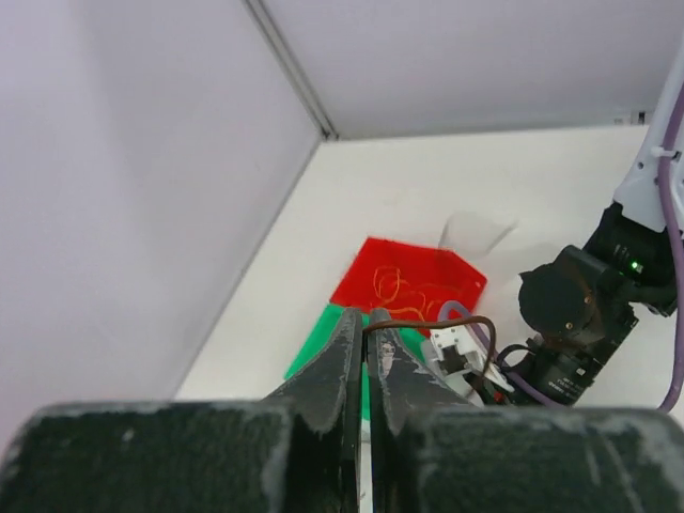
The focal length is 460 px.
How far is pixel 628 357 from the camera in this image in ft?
1.66

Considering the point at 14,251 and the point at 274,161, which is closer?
the point at 14,251

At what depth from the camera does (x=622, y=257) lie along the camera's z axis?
357 mm

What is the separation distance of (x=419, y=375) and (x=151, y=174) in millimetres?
750

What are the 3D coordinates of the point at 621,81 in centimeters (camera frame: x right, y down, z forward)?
(46.3, -29.0, 73.1)

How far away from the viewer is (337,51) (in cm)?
91.3

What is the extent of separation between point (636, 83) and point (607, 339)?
57.3 cm

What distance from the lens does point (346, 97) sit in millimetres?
1002

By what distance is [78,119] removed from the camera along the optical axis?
65.8 centimetres

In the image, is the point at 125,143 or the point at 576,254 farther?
the point at 125,143

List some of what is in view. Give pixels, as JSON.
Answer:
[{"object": "brown strand", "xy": [435, 324]}]

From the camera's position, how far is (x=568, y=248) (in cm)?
34.0

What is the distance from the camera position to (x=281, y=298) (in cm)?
80.8

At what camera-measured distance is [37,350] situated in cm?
63.7

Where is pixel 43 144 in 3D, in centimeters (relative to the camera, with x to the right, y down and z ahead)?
(-38.9, -14.6, 62.6)

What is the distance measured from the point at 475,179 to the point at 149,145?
0.53 meters

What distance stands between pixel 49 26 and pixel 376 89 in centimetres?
56.1
